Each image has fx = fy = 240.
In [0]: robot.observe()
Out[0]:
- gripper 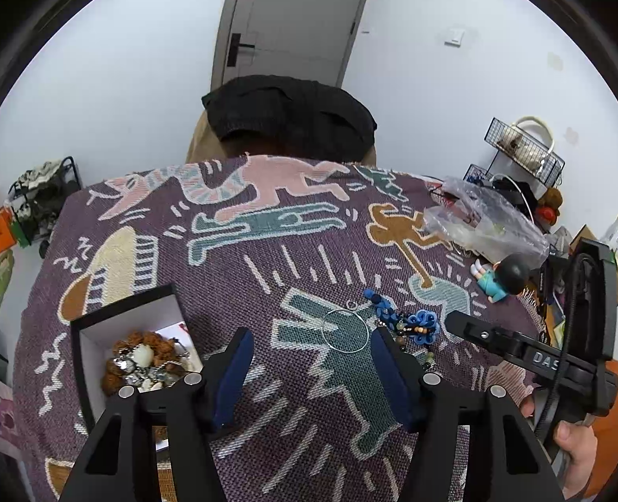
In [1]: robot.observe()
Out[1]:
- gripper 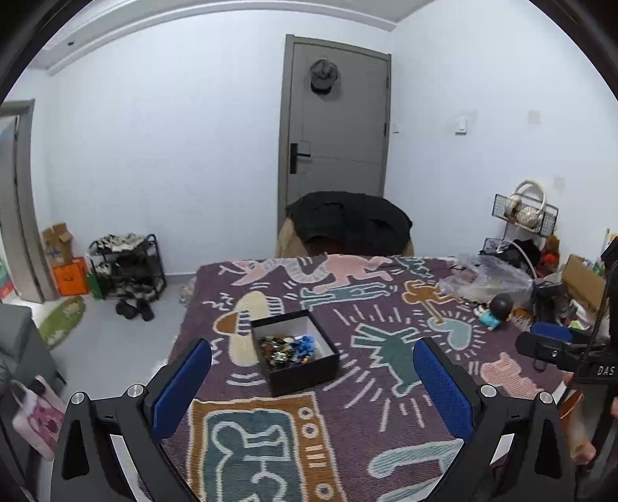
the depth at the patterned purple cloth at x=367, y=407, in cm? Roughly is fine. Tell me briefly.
Roughly 28 centimetres from the viewpoint.
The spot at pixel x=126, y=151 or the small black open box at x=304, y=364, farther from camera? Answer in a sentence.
I think the spot at pixel x=126, y=151.
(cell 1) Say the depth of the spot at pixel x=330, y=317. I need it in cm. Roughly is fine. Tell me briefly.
Around 48 centimetres.
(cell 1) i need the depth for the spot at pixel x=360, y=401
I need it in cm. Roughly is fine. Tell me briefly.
About 29 centimetres from the camera.
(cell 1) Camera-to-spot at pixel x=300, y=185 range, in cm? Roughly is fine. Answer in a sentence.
It's roughly 181 centimetres from the lens.
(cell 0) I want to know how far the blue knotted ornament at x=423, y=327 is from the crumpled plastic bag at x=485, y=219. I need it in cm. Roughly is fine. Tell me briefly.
Just about 26 centimetres.
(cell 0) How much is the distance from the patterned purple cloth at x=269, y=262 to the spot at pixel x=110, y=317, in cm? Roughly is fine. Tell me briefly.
Best guess: 18 centimetres.
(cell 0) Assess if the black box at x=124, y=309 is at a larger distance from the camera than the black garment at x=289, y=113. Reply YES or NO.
NO
